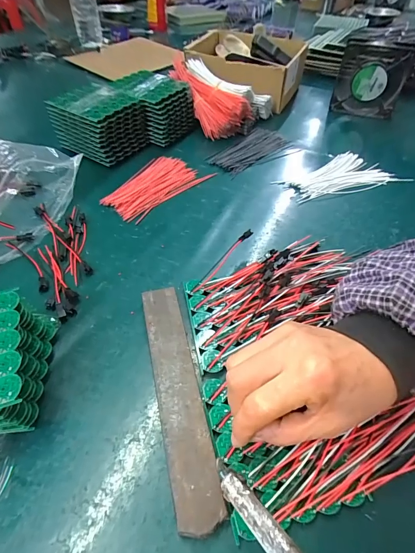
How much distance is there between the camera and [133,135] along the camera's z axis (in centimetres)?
54.3

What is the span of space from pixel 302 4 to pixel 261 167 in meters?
1.560

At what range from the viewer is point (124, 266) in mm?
376

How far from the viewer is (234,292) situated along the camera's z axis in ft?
1.091

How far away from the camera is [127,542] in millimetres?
208

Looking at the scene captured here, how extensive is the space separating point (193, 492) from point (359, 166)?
1.679ft

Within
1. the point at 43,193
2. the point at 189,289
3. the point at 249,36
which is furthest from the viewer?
the point at 249,36

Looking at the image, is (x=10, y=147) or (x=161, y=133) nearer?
(x=10, y=147)

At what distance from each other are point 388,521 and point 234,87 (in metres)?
0.648

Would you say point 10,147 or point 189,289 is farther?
point 10,147

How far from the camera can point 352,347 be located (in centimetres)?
21.5

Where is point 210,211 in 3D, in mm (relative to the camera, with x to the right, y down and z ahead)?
(4, -92, 452)

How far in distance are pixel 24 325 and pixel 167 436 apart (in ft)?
0.497

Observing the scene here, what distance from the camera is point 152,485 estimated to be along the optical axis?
0.230m

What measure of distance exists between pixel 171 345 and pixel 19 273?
8.08 inches

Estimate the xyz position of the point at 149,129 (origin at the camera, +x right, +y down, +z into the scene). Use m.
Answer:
(-0.099, -0.253, 0.555)

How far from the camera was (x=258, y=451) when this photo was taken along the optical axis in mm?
239

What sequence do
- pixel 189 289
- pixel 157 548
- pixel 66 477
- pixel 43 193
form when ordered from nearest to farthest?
pixel 157 548 < pixel 66 477 < pixel 189 289 < pixel 43 193

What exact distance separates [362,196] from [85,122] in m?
0.424

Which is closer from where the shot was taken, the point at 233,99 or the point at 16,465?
the point at 16,465

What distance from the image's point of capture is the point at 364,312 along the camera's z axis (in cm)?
25.3

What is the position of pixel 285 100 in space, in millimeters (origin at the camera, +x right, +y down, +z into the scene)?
(157, -352, 645)

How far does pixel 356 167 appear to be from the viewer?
51.7 centimetres
